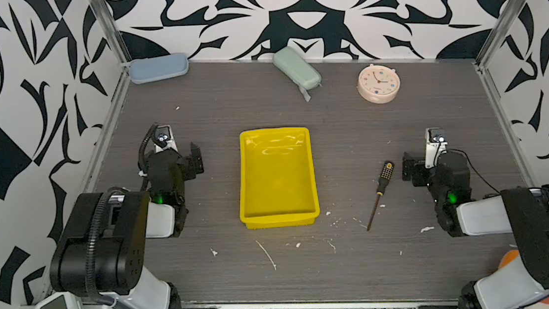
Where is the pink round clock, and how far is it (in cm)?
(377, 84), 114.3 cm
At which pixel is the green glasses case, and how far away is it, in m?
(306, 79), 1.154 m
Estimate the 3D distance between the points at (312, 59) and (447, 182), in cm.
61.8
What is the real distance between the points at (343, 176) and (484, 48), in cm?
67.4
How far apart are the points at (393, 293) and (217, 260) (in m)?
0.391
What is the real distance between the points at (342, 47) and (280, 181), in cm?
51.5
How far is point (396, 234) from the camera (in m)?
0.880
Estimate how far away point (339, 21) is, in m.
1.172
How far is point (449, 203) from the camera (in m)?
0.756
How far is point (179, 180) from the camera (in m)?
0.769
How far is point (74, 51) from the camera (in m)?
1.003
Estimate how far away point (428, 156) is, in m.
0.865
